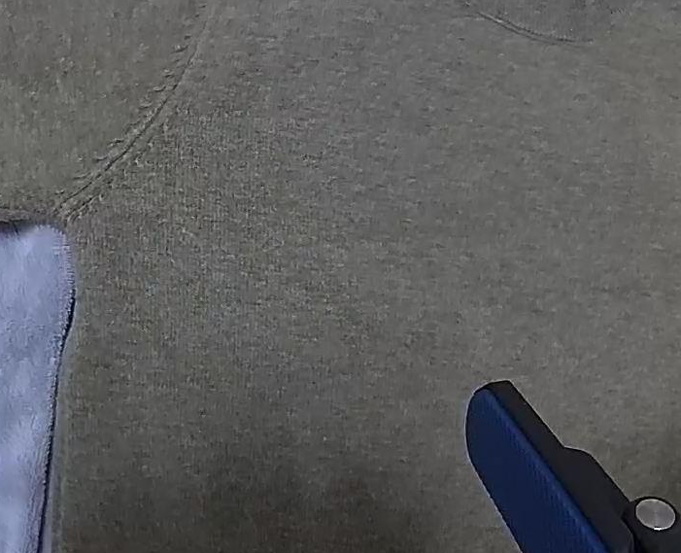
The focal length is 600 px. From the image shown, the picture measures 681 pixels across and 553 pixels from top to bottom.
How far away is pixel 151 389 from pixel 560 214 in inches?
7.81

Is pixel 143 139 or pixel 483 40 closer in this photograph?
pixel 143 139

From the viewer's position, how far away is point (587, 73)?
0.29 metres

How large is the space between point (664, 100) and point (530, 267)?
0.453ft

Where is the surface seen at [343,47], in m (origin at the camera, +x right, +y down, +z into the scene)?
(0.004, -0.103, 0.259)

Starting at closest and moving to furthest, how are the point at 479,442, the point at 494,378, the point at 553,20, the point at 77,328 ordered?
the point at 479,442
the point at 77,328
the point at 494,378
the point at 553,20

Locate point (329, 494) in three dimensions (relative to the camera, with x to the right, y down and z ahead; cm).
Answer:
(-0.1, 9.0, 23.6)

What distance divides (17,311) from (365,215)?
0.499ft

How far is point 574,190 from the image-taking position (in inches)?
10.77

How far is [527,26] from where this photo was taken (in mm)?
282

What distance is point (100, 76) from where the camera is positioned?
0.24 metres

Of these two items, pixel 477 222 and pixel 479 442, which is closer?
pixel 479 442

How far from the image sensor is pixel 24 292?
0.22 metres

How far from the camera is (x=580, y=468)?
0.09 metres

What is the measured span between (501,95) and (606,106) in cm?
6.5

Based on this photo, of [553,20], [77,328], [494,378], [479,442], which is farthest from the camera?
[553,20]

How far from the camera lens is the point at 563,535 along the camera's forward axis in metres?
0.08

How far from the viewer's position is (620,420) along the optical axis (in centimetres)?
26.1

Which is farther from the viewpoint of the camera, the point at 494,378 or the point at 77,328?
the point at 494,378

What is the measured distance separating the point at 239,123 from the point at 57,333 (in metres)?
0.12

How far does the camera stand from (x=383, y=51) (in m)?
0.26

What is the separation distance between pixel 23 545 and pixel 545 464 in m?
0.22

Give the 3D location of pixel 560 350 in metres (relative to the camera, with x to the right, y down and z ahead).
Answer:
(0.102, 0.035, 0.262)
